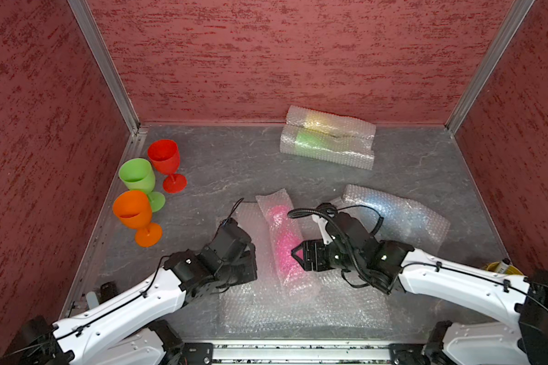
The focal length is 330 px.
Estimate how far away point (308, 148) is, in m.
1.074
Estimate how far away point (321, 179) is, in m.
1.087
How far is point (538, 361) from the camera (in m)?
0.449
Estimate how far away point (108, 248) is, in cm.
94.3
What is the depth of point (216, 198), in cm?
103.4
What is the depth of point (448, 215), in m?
1.009
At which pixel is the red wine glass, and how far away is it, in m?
(164, 156), 0.920 m
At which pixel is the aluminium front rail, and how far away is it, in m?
(261, 360), 0.771 m
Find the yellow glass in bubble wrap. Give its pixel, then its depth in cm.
(334, 125), 112.7 cm
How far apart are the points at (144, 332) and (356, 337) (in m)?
0.478
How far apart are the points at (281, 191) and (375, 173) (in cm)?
34.9
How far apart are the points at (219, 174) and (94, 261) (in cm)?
42.8
